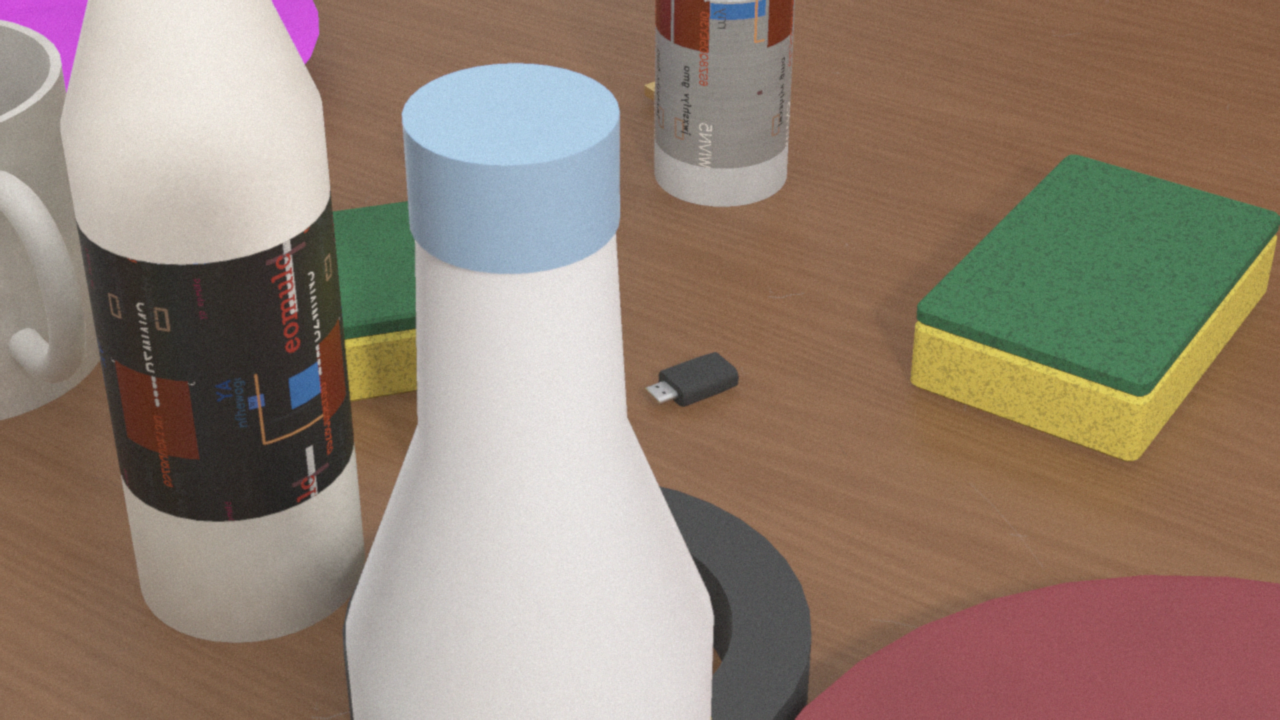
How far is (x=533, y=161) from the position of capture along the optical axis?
278 mm

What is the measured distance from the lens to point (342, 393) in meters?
0.527

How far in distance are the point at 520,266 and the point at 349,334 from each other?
33.4 cm

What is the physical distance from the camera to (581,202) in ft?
0.935

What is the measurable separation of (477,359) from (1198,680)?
279 millimetres

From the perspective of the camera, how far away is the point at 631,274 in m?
0.689

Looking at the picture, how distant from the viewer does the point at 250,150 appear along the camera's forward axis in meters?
0.467

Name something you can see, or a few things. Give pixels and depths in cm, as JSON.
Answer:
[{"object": "mug", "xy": [28, 218], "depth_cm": 56.6}]

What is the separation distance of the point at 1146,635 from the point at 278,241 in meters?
0.231

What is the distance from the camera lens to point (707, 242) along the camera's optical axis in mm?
705

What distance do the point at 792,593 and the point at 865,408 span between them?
11.8 centimetres

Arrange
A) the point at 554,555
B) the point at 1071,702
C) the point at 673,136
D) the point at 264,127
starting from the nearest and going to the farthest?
the point at 554,555 → the point at 264,127 → the point at 1071,702 → the point at 673,136

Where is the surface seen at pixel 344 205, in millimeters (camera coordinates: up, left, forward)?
(53, 102, 725)

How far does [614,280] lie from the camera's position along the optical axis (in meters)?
0.302

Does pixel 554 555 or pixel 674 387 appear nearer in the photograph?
pixel 554 555

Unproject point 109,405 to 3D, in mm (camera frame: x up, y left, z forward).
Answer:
(-11, 132, 521)

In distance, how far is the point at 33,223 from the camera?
22.29 inches
